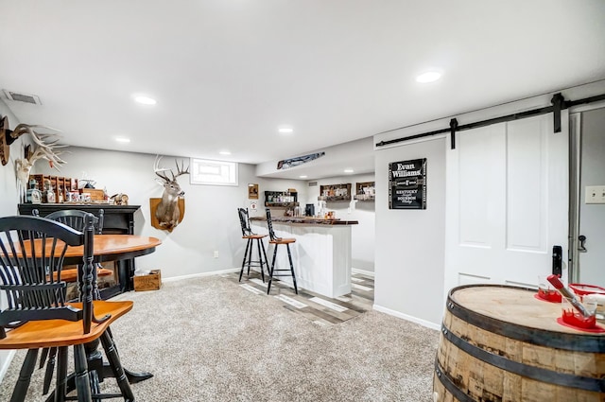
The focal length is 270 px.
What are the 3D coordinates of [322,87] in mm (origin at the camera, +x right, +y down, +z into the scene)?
(158, -883, 2117)

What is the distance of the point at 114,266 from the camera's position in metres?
4.24

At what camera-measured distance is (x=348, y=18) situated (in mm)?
1335

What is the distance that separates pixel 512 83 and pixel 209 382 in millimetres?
3147

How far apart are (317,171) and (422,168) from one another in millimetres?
2535

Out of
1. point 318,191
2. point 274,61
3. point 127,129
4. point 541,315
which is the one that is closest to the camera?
point 541,315

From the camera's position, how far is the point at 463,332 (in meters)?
0.96

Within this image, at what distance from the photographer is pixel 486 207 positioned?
2.49m

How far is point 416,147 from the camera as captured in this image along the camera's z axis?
120 inches

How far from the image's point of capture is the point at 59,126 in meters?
3.10

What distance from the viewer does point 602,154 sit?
1.96 metres

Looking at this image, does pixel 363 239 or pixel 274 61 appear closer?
pixel 274 61

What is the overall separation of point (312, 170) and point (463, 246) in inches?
120

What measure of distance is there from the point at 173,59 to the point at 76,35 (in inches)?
18.6

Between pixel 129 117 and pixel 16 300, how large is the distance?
215 centimetres

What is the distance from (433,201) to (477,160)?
57 cm

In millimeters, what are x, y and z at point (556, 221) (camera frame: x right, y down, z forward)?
(1966, 161, 2105)

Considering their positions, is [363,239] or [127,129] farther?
[363,239]

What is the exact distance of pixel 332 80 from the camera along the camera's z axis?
78.9 inches

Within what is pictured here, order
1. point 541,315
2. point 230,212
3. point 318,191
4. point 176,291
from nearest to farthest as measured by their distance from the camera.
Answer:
point 541,315
point 176,291
point 230,212
point 318,191

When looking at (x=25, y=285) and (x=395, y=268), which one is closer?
(x=25, y=285)

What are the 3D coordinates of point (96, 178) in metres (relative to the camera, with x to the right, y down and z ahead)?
(-3.20, -0.35, 4.23)

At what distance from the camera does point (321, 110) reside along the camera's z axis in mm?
2611
